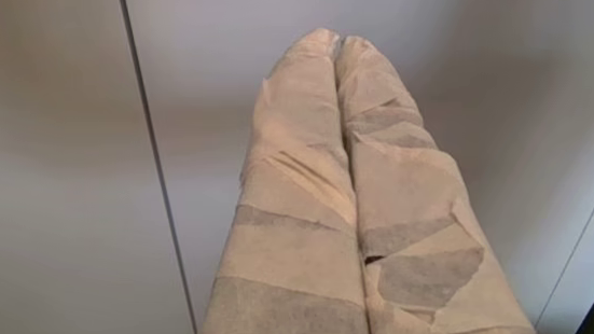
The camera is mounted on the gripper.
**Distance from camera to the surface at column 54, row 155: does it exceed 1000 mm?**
No.

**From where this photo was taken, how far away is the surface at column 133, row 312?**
Around 878 mm.

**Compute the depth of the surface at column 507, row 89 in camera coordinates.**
Around 626 mm.

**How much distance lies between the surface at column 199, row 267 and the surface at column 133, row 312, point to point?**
Around 132 mm.

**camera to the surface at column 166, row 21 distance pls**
Around 524 mm.

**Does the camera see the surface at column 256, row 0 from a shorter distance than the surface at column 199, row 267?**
Yes.

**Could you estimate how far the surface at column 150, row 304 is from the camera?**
Around 867 mm.

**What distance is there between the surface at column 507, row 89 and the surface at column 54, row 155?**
Around 412 mm.

